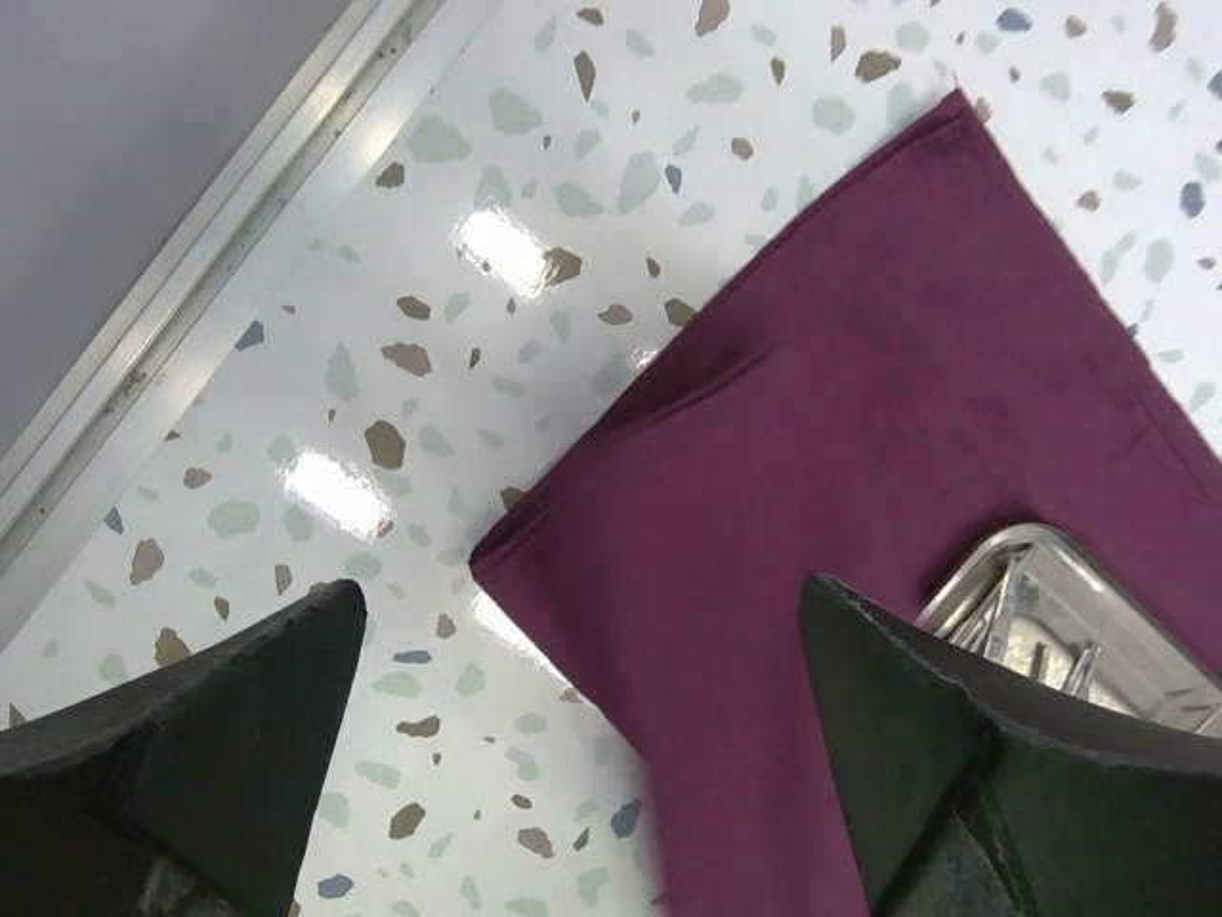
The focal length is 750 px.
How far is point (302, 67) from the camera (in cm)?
29.0
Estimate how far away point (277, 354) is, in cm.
30.2
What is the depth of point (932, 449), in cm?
34.5
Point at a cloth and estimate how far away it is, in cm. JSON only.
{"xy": [909, 383], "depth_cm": 33.9}
